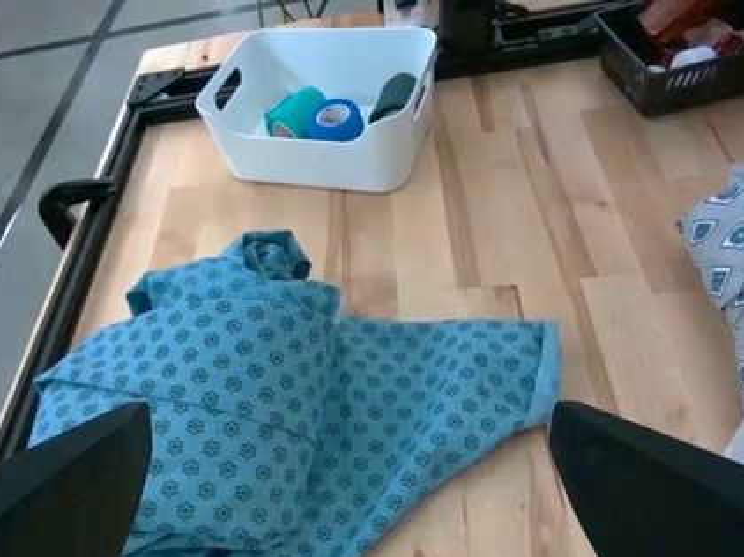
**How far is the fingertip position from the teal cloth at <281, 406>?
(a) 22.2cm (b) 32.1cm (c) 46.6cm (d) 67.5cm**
(a) 22.2cm

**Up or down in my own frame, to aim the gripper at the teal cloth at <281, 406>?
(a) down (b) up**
(a) down

